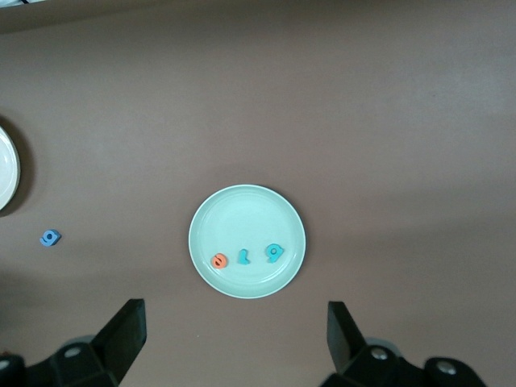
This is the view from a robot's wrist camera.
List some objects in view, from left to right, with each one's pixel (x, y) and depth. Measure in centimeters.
1. white plate: [10, 168], 55.0 cm
2. mint green plate: [246, 241], 54.8 cm

